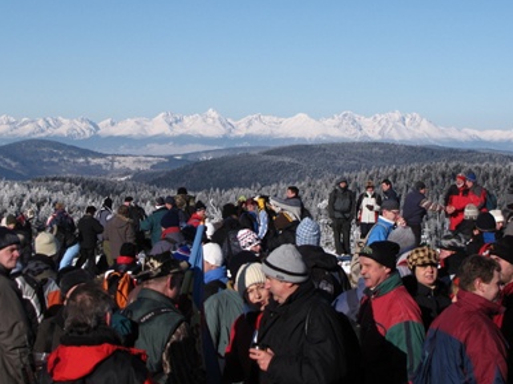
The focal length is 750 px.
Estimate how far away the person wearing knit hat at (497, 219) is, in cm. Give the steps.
Edges: (492, 209), (501, 229)
Physical size ≈ 40.2 cm
Size in pixels = √((501 − 492)² + (229 − 209)²) = 22 px
Distance = focal length × physical size ÷ size in pixels = 750 × 40.2 ÷ 22 = 1370.5 cm
